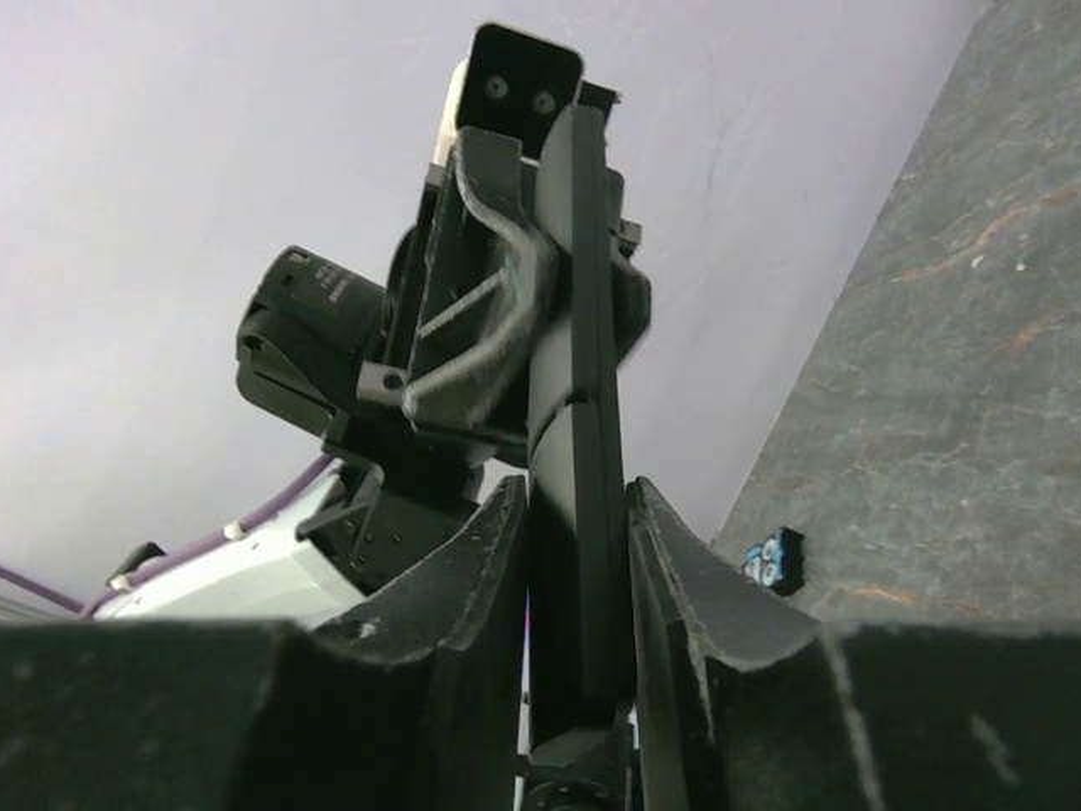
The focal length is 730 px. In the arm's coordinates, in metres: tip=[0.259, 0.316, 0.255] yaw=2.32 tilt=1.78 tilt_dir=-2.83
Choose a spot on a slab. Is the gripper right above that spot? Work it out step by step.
Slab: pixel (575, 387)
Spot straight below the gripper: (579, 489)
Error right in the image ≈ 0.021 m
Error up in the image ≈ -0.004 m
Image right, in the arm's axes = (cos(yaw), sin(yaw)) = (cos(2.32), sin(2.32)) = (-0.681, 0.732)
Image up, in the arm's axes = (-sin(yaw), cos(yaw)) = (-0.732, -0.681)
Move = error right · image right + error up · image up = 0.021 · (-0.681, 0.732) + (-0.004) · (-0.732, -0.681) = (-0.011, 0.018) m
Target = tip + move = (0.259, 0.316) + (-0.011, 0.018) = (0.248, 0.334) m
Length of the move = √((-0.011)² + 0.018²) = 0.021 m
Lined up (within 0.02 m)? 0.021 ≥ 0.02, so no
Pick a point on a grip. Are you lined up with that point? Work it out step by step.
Grip: pixel (575, 507)
Spot straight below the gripper: (579, 489)
Error right in the image ≈ 0.008 m
Error up in the image ≈ -0.024 m
Image right, in the arm's axes = (cos(yaw), sin(yaw)) = (cos(2.32), sin(2.32)) = (-0.681, 0.732)
Image up, in the arm's axes = (-sin(yaw), cos(yaw)) = (-0.732, -0.681)
Move = error right · image right + error up · image up = 0.008 · (-0.681, 0.732) + (-0.024) · (-0.732, -0.681) = (0.012, 0.022) m
Target = tip + move = (0.259, 0.316) + (0.012, 0.022) = (0.271, 0.338) m
Length of the move = √(0.012² + 0.022²) = 0.025 m
Lined up (within 0.02 m)? 0.025 ≥ 0.02, so no
